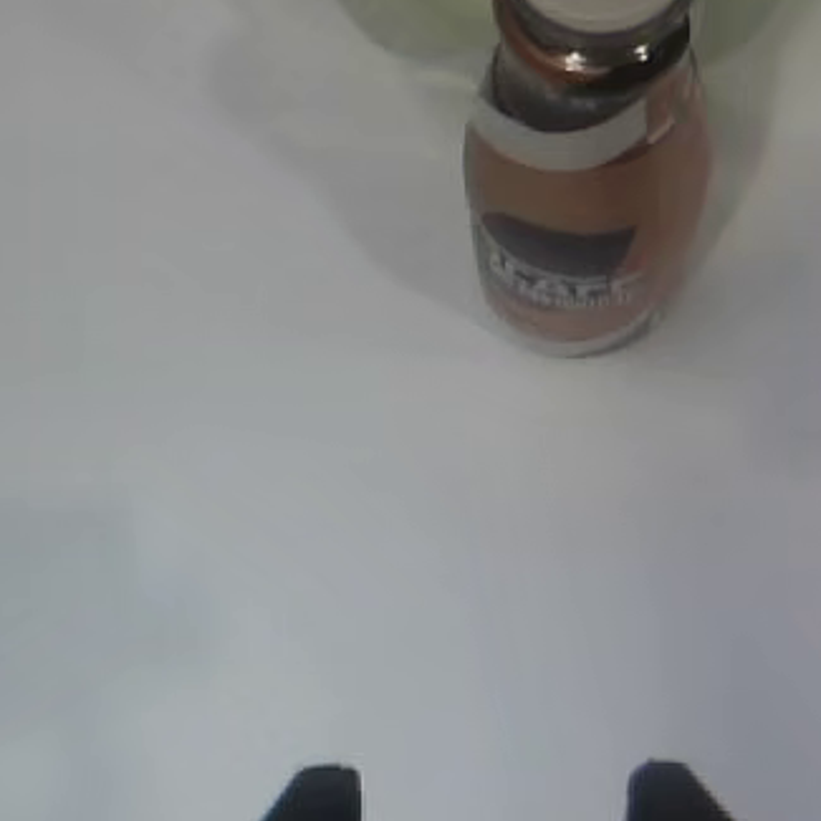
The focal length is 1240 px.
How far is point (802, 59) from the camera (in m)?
0.367
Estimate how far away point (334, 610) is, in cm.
35.1
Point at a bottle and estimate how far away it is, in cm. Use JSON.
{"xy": [584, 140], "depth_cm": 24.4}
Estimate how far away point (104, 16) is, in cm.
38.6
